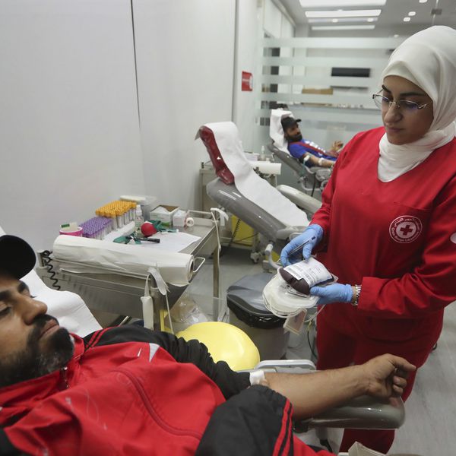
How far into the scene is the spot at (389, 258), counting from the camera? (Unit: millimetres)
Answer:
about 941 millimeters
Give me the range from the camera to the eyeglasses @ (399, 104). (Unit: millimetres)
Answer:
about 885 millimeters
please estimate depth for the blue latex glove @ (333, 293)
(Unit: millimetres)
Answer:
about 933 millimeters
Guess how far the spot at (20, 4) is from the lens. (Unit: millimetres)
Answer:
about 1156 millimeters
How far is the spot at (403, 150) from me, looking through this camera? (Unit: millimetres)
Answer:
about 920 millimeters
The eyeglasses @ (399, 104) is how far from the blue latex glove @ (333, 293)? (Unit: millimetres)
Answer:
about 459 millimeters
